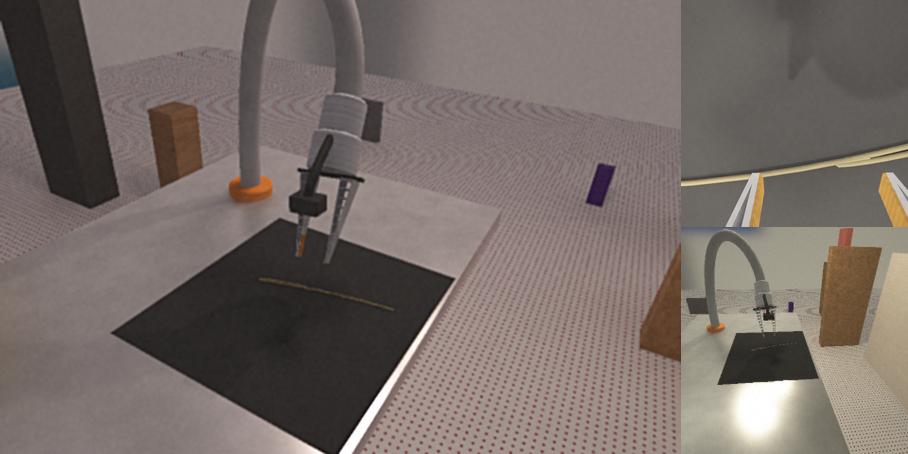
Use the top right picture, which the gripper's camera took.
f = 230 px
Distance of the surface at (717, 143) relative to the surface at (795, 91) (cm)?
6.1cm.
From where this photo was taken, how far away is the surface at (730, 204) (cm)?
14.3cm.
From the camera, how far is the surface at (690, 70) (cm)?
15.5cm.
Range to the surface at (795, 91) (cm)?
14.7cm.
